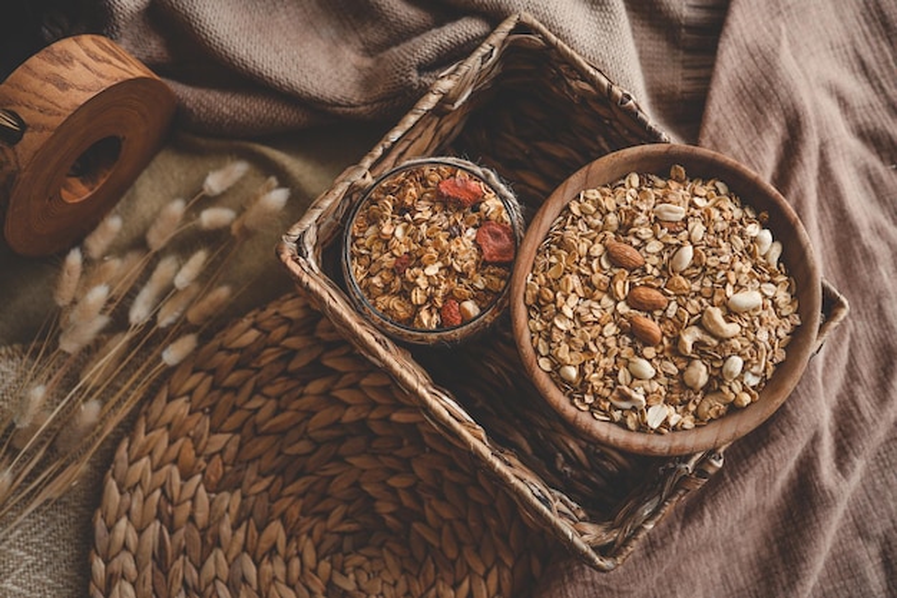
<question>the wooden bowl at pixel <788, 255> broader than 300 millimeters
(yes/no)</question>
<answer>No.</answer>
